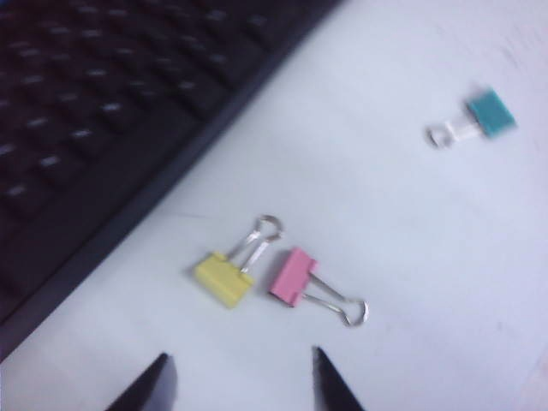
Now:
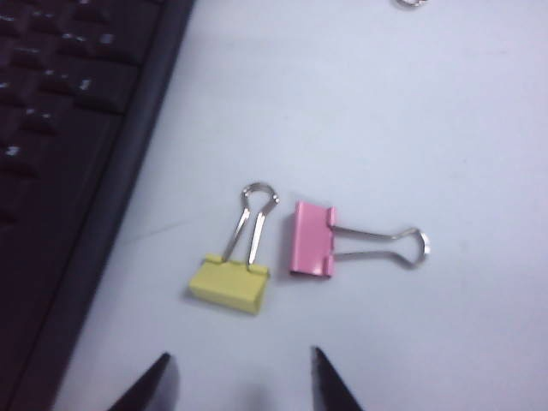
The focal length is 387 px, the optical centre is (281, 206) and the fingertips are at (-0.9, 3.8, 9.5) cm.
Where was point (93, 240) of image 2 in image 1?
[140, 204]
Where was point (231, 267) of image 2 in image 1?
[228, 268]
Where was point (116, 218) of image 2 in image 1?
[161, 193]
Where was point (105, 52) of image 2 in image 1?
[211, 67]
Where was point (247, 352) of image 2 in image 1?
[213, 332]
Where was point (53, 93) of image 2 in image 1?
[161, 78]
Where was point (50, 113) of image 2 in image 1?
[153, 92]
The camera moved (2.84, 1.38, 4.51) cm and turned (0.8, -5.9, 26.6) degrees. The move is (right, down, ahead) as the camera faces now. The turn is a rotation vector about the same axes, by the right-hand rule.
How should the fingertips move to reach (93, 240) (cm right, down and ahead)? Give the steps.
Same point in image 1: (140, 204)
Lens distortion: small
Without the rotation = (140, 204) rotated by (-0.8, 5.9, -26.6) degrees = (197, 262)
Disparity in x = 197 − 93 = 104 px
Pixels from centre = 197 − 281 = -84 px
Depth = (focal length × move right − pixels from centre × move ahead) ÷ disparity = (387 × 2.84 − (-84) × 4.51) ÷ 104 = (1099.08 − (-378.84)) ÷ 104 = 1477.92 ÷ 104 = 14.2 cm
Right of the camera = (x − centre x) × depth ÷ focal length = (93 − 281) × 14.2 ÷ 387 = -6.9 cm
Down from the camera = (y − centre y) × depth ÷ focal length = (240 − 206) × 14.2 ÷ 387 = 1.2 cm
Offset = (right, down, depth) − fingertips = (-6.9, 1.2, 14.2) − (-0.9, 3.8, 9.5) = (-6.0, -2.6, 4.7) cm
Between the fingers? no
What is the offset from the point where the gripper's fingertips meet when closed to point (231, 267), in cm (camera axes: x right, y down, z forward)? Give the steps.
Same point in image 1: (228, 268)
Lens distortion: small
Without the rotation = (228, 268) rotated by (-0.8, 5.9, -26.6) degrees = (301, 281)
Disparity in x = 301 − 231 = 70 px
Pixels from centre = 301 − 281 = 20 px
Depth = (focal length × move right − pixels from centre × move ahead) ÷ disparity = (387 × 2.84 − 20 × 4.51) ÷ 70 = (1099.08 − 90.2) ÷ 70 = 1008.88 ÷ 70 = 14.4 cm
Right of the camera = (x − centre x) × depth ÷ focal length = (231 − 281) × 14.4 ÷ 387 = -1.9 cm
Down from the camera = (y − centre y) × depth ÷ focal length = (267 − 206) × 14.4 ÷ 387 = 2.3 cm
Offset = (right, down, depth) − fingertips = (-1.9, 2.3, 14.4) − (-0.9, 3.8, 9.5) = (-1.0, -1.5, 4.9) cm
Between the fingers? no
